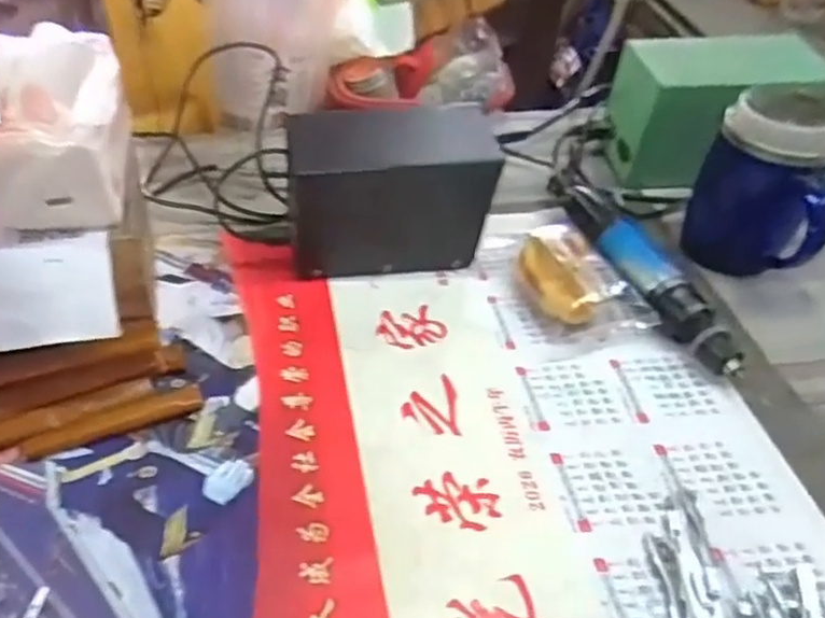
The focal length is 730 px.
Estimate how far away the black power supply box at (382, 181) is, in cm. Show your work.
Edge pixels: (288, 174), (501, 174)
Physical size ≈ 17.4 cm
Size in the image = 501 - 288 = 213 px
Distance from the camera = focal length × physical size / size in the image = 730 × 17.4 / 213 = 59.6 cm
